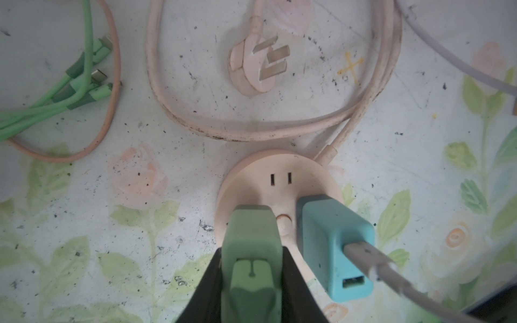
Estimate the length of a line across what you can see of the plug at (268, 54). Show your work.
Physical size ≈ 3.3 cm
Opposite edges: (241, 41), (286, 64)
Size in the image = √((286 - 241)² + (64 - 41)²) = 51 px
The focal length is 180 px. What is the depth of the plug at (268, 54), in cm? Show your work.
Distance from the camera = focal length · physical size / size in the image = 180 · 3.3 / 51 = 11.6 cm
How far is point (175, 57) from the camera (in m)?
0.139
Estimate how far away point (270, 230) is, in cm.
8.3
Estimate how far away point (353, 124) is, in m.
0.154
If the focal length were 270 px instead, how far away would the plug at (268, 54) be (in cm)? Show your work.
Distance from the camera = focal length · physical size / size in the image = 270 · 3.3 / 51 = 17.5 cm
